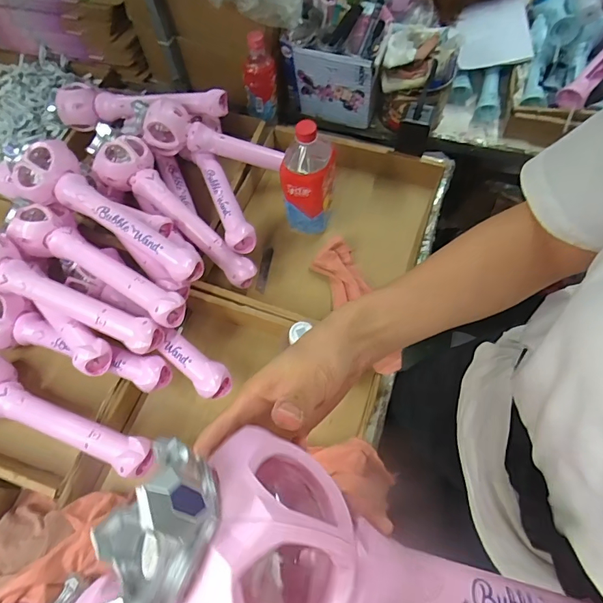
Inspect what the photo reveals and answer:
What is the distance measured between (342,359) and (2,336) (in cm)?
60.5

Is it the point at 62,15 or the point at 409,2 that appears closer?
the point at 62,15

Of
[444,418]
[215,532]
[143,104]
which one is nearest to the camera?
[215,532]

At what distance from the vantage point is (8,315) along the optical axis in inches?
24.96

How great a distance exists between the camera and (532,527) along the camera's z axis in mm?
364

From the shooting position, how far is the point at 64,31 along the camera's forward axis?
840 millimetres

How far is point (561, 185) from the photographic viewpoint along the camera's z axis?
281mm

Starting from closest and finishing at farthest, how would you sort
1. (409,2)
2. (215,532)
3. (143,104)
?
(215,532), (143,104), (409,2)

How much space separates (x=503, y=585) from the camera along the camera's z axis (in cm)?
26.0

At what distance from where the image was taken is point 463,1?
916 millimetres

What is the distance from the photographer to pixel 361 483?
54.4 centimetres

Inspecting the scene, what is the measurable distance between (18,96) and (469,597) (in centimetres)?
105.4

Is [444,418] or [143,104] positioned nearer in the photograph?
[444,418]

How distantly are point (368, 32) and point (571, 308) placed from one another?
66.7 centimetres

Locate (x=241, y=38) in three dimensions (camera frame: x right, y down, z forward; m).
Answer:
(-0.110, -0.478, 0.725)

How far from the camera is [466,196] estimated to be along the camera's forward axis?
3.578 ft

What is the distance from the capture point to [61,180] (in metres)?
0.617

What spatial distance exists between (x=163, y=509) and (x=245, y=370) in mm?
504

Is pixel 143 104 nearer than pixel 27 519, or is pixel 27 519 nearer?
pixel 27 519

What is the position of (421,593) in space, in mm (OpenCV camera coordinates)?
(61, 148, 224)

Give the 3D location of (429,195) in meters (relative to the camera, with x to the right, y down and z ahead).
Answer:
(0.244, -0.204, 0.794)

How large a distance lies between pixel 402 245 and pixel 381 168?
17.1cm

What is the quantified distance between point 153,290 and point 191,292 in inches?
3.31
